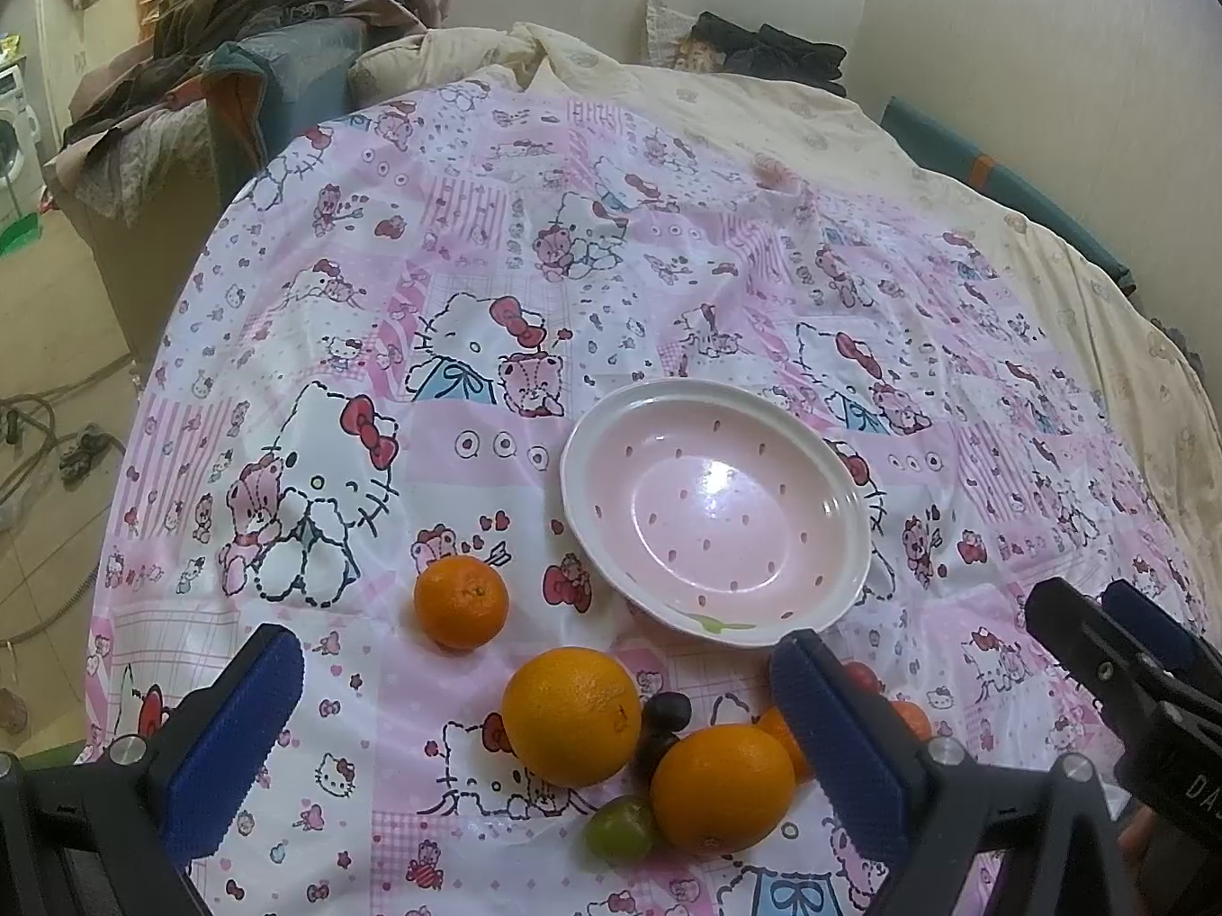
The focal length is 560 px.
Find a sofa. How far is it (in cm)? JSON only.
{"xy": [315, 71], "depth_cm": 43.8}
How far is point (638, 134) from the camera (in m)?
0.686
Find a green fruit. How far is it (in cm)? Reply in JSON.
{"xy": [620, 832], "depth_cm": 19.3}
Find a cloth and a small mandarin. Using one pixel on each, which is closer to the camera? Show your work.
Cloth: pixel (623, 274), depth: about 46.1 cm
Small mandarin: pixel (462, 600), depth: about 24.3 cm
Compare the depths: 24.3 < 46.1
Closer to the camera: small mandarin
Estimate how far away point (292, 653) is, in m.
0.100
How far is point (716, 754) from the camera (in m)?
0.193
